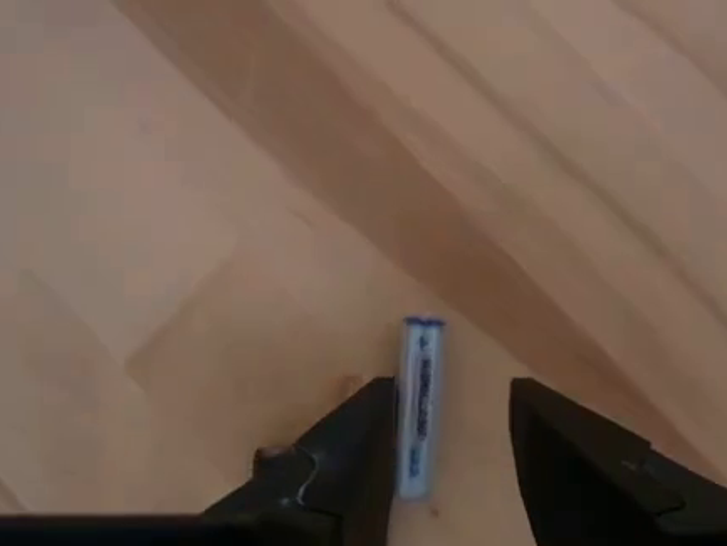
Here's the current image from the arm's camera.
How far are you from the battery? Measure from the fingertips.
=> 2.6 centimeters
